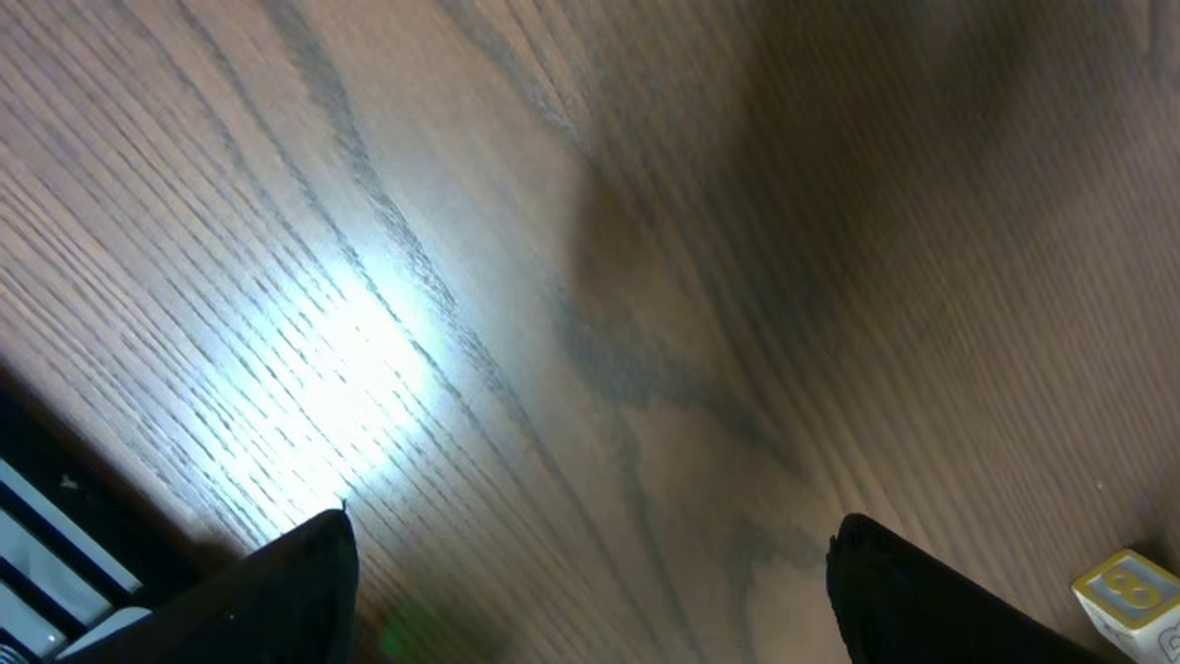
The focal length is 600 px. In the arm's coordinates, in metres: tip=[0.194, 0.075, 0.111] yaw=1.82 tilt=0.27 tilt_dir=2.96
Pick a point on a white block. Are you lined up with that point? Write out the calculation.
White block: at (1129, 592)
Going straight down, the gripper lands at: (552, 355)
Error right in the image ≈ 0.235 m
Error up in the image ≈ -0.099 m
Image right, in the arm's axes = (cos(yaw), sin(yaw)) = (cos(1.82), sin(1.82)) = (-0.247, 0.969)
Image up, in the arm's axes = (-sin(yaw), cos(yaw)) = (-0.969, -0.247)
Move = error right · image right + error up · image up = 0.235 · (-0.247, 0.969) + (-0.099) · (-0.969, -0.247) = (0.038, 0.252) m
Target = tip + move = (0.194, 0.075) + (0.038, 0.252) = (0.232, 0.327) m
Length of the move = √(0.038² + 0.252²) = 0.255 m
Lined up (within 0.02 m)? 0.255 ≥ 0.02, so no
